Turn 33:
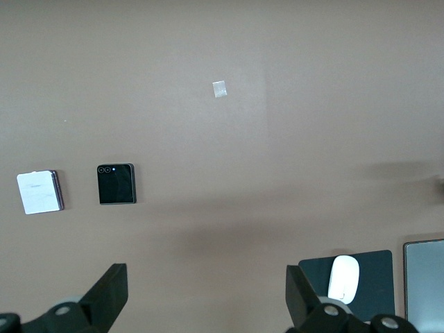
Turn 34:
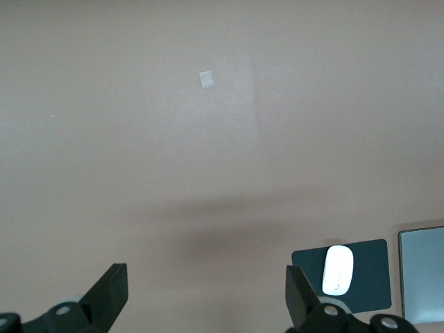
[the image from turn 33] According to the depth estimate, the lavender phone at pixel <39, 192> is 55.2 cm from the camera.
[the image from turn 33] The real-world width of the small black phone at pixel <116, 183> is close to 7.6 cm.
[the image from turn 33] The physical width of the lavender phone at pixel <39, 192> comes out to 7.9 cm.
